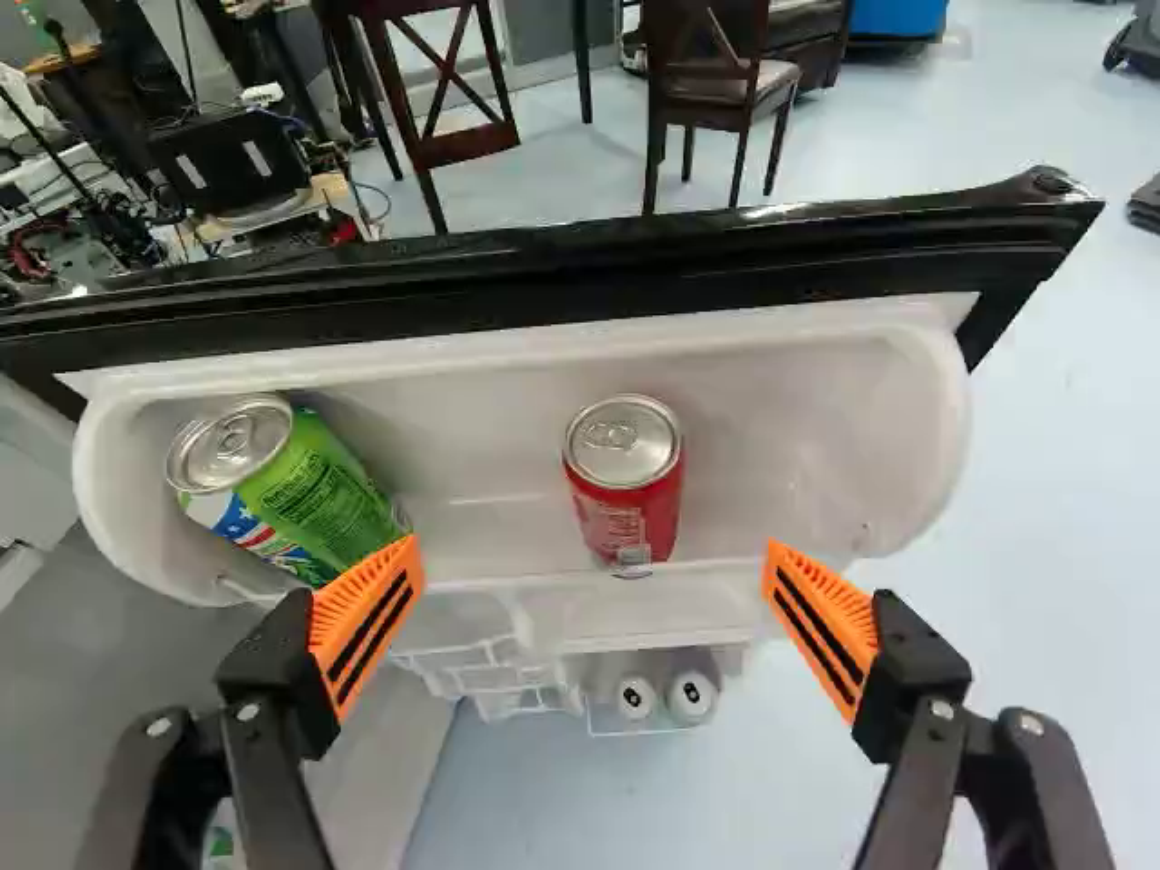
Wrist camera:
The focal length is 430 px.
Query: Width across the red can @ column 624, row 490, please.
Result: approximately 49 millimeters
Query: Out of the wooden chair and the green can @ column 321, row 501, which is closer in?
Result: the green can
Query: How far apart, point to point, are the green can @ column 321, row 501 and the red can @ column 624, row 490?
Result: approximately 140 millimeters
